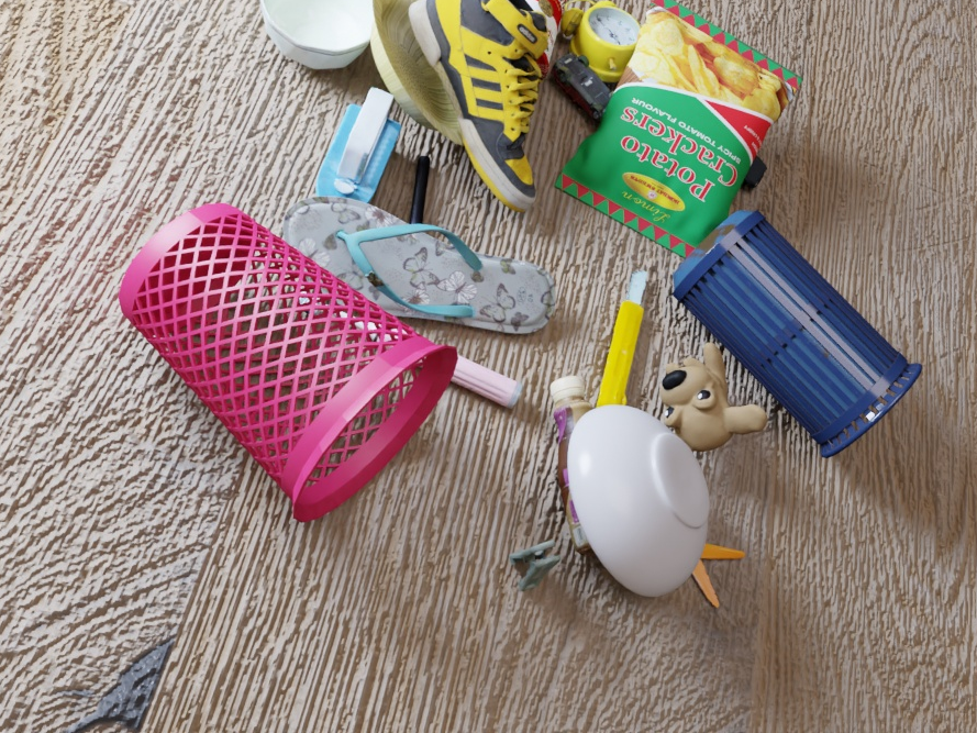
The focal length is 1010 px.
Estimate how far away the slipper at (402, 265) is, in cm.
95.2
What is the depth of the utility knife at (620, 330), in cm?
104.4
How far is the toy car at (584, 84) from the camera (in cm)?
115.7
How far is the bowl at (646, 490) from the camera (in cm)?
89.8
